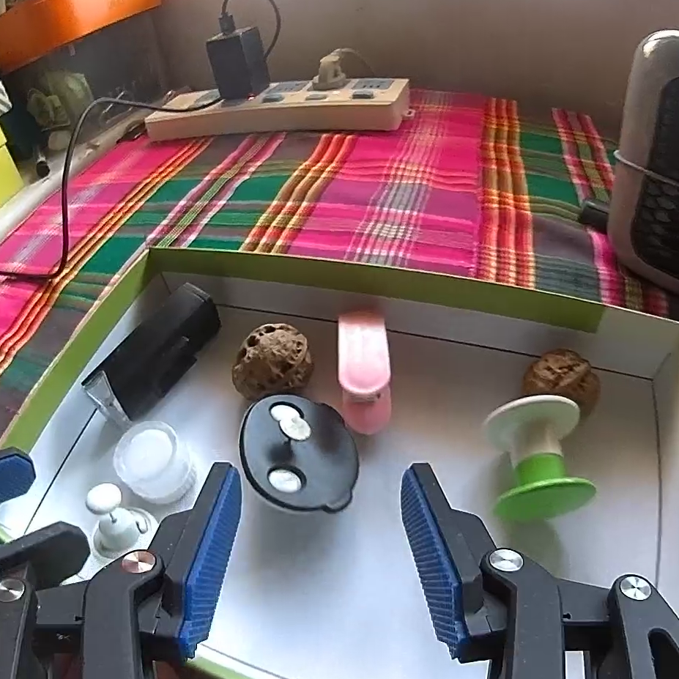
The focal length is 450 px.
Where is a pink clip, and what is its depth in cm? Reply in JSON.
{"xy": [362, 348], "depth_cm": 15.8}
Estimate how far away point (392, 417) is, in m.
0.165
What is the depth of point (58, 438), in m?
0.167
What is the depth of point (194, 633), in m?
0.067
